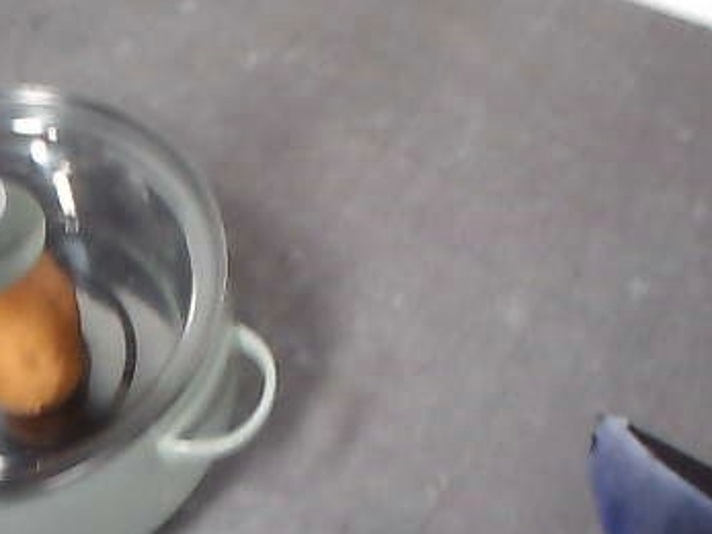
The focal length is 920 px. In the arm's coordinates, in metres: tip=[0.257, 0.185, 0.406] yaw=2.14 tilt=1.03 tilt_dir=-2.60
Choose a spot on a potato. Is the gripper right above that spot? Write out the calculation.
Potato: pixel (25, 346)
Where the gripper would land: below the picture
Error right in the picture ≈ -0.107 m
Error up in the picture ≈ 0.187 m
Picture right, in the arm's axes = (cos(yaw), sin(yaw)) = (cos(2.14), sin(2.14)) = (-0.539, 0.842)
Picture up, in the arm's axes = (-sin(yaw), cos(yaw)) = (-0.842, -0.539)
Move = error right × picture right + error up × picture up = -0.107 × (-0.539, 0.842) + 0.187 × (-0.842, -0.539) = (-0.100, -0.191) m
Goal = tip + move = (0.257, 0.185) + (-0.100, -0.191) = (0.157, -0.006) m
Length of the move = √((-0.100)² + (-0.191)²) = 0.216 m
Lined up (within 0.02 m)? 0.216 ≥ 0.02, so no
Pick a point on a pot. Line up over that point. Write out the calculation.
Pot: pixel (156, 487)
Where the gripper would land: below the picture
Error right in the picture ≈ -0.036 m
Error up in the picture ≈ 0.124 m
Picture right, in the arm's axes = (cos(yaw), sin(yaw)) = (cos(2.14), sin(2.14)) = (-0.539, 0.842)
Picture up, in the arm's axes = (-sin(yaw), cos(yaw)) = (-0.842, -0.539)
Move = error right × picture right + error up × picture up = -0.036 × (-0.539, 0.842) + 0.124 × (-0.842, -0.539) = (-0.085, -0.097) m
Goal = tip + move = (0.257, 0.185) + (-0.085, -0.097) = (0.172, 0.088) m
Length of the move = √((-0.085)² + (-0.097)²) = 0.129 m
Lined up before the move (within 0.02 m)? 0.129 ≥ 0.02, so no
